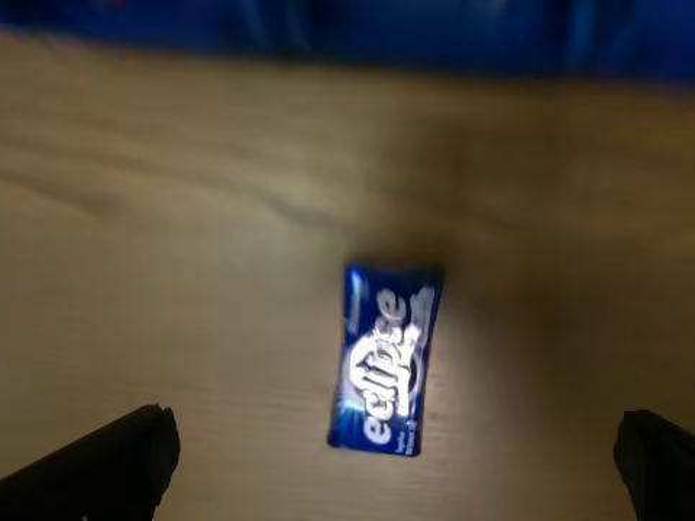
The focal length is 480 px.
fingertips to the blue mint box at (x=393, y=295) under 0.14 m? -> yes
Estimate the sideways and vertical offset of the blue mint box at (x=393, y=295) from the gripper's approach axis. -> left 0.005 m and down 0.024 m
